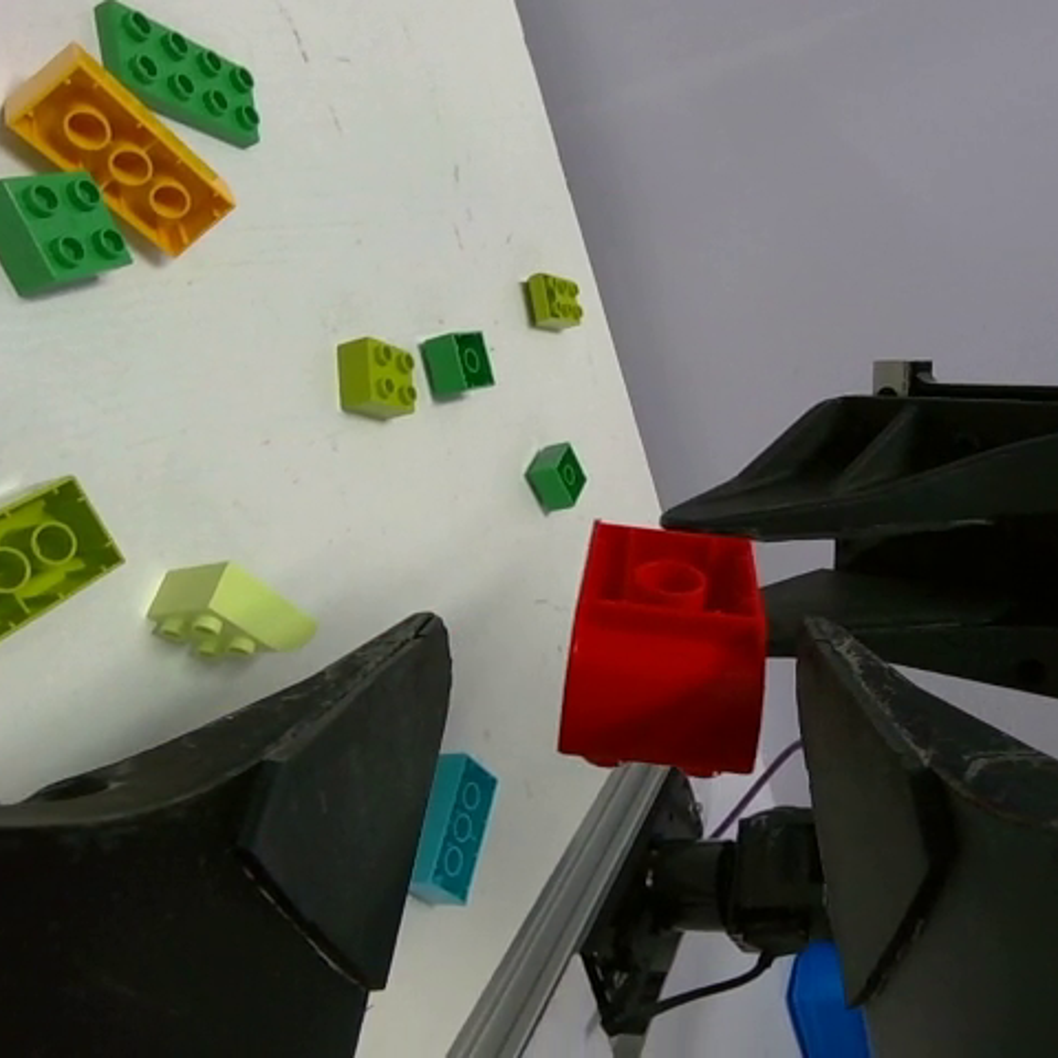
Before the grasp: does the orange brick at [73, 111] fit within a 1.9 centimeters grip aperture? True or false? false
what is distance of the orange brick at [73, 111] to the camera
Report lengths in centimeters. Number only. 27.9
